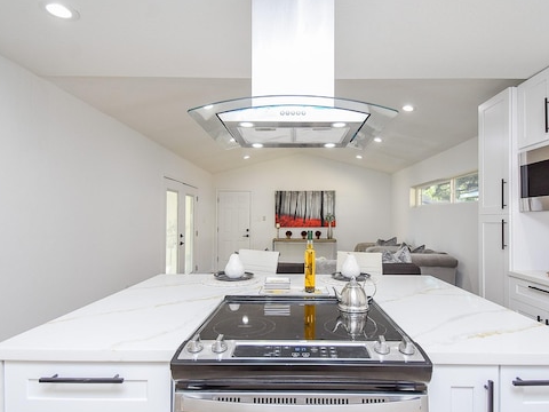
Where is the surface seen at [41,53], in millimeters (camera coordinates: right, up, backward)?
(-1515, 995, -2220)

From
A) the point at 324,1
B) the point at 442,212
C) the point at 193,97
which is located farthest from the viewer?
the point at 442,212

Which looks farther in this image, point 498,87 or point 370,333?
point 498,87

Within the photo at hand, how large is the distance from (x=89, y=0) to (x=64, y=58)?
0.79 metres

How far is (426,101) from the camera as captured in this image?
3.26 metres

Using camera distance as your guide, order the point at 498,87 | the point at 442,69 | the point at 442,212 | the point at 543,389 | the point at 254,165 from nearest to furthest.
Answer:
the point at 543,389, the point at 442,69, the point at 498,87, the point at 442,212, the point at 254,165

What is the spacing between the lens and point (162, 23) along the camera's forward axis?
1.85 m

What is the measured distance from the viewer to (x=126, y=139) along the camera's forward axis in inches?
153

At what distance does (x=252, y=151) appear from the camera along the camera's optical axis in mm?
6644

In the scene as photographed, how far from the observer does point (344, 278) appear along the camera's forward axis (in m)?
1.92

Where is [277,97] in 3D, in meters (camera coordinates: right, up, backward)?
(0.02, 0.43, -1.29)

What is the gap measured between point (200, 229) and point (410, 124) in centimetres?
466

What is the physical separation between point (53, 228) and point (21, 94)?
103cm

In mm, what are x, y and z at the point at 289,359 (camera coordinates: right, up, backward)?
(45, -425, -845)

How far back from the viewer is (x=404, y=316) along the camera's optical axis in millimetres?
1208

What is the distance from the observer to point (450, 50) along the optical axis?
200 cm

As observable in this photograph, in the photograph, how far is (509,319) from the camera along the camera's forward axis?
3.74 ft

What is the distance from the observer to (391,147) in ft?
17.6

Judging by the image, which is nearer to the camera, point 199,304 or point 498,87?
point 199,304

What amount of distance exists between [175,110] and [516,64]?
3.17 meters

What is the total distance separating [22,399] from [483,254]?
3086 mm

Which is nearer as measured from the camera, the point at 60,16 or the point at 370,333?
the point at 370,333

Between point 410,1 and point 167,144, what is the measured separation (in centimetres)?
402
